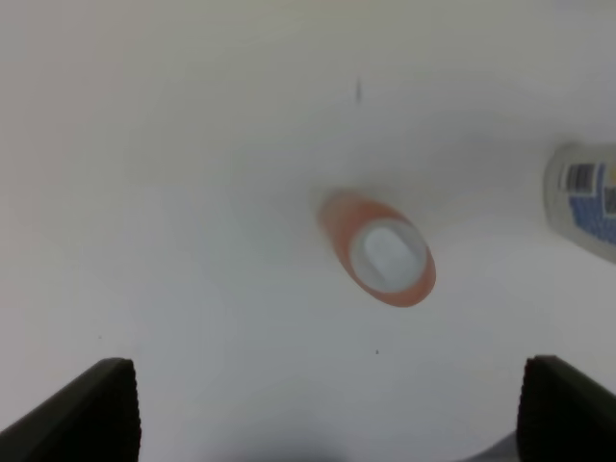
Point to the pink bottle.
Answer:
(381, 256)

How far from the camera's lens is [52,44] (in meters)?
0.332

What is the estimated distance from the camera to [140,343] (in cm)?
35.0

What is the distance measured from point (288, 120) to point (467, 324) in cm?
16.4

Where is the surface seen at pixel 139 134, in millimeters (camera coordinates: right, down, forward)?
(-100, -58, 338)

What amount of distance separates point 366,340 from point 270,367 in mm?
60

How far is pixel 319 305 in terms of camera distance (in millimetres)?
353

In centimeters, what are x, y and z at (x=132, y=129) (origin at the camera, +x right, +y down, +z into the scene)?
(-10.4, -6.1, 33.8)

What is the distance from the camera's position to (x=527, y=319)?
0.356 m

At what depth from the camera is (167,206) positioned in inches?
13.50

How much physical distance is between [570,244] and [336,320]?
0.147 meters

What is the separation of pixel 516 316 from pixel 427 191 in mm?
94

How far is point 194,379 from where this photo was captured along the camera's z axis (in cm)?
35.2

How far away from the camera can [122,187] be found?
0.340 metres

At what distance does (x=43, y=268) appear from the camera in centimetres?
34.3
